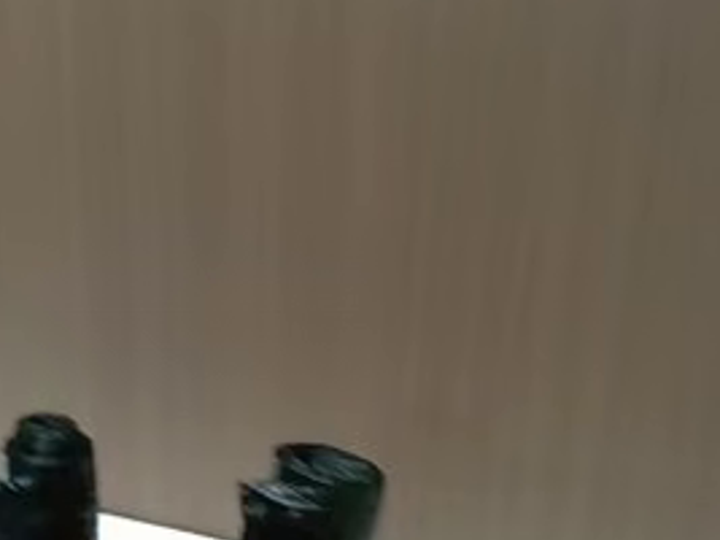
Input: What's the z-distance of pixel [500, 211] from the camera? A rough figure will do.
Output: 553 millimeters
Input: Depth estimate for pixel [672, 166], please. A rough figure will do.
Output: 526 millimeters
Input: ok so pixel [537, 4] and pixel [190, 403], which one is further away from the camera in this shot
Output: pixel [190, 403]
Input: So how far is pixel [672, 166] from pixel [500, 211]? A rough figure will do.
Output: 81 millimeters
